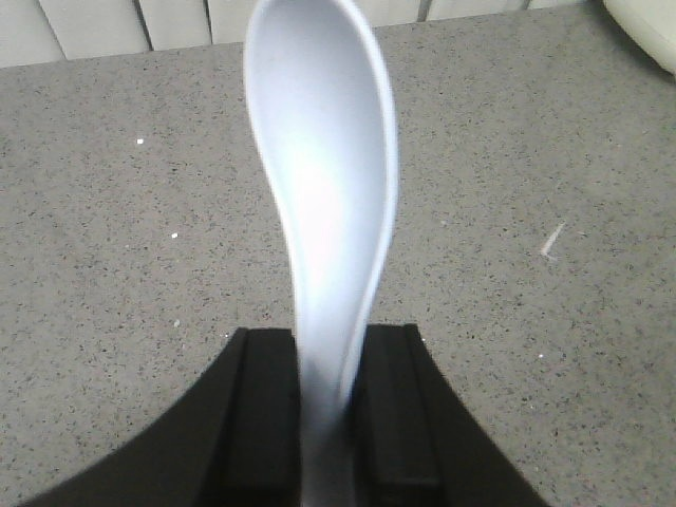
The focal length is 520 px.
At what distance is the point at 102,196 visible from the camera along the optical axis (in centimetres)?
42.9

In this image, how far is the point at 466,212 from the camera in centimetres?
43.4

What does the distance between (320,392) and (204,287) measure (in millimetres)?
300

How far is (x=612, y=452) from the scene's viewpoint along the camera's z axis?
0.333 meters

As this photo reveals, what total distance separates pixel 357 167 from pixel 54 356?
1.067 ft

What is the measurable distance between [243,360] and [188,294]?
29.9 centimetres

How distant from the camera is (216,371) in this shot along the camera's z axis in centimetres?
9.0

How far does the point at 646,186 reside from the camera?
0.455 metres

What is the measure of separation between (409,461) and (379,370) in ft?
0.072

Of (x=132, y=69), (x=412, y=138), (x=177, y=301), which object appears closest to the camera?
(x=177, y=301)

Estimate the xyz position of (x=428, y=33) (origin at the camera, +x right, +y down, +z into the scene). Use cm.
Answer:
(11.4, -21.6, 56.7)

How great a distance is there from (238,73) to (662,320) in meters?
0.424

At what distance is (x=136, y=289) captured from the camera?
0.383 m

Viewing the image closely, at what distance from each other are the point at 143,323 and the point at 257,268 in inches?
3.49

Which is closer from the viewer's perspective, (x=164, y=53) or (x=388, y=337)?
(x=388, y=337)

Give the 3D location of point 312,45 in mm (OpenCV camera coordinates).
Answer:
(-2, -38, 106)

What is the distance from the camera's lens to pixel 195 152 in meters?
0.460

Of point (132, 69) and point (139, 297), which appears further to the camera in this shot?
point (132, 69)

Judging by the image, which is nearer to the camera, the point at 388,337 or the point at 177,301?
the point at 388,337

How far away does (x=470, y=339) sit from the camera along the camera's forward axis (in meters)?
0.372

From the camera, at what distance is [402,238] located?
418mm

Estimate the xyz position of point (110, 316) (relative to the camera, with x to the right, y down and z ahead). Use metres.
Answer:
(-0.150, 0.059, 0.371)

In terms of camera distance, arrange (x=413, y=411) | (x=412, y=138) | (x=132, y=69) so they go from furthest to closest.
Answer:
(x=132, y=69) > (x=412, y=138) > (x=413, y=411)
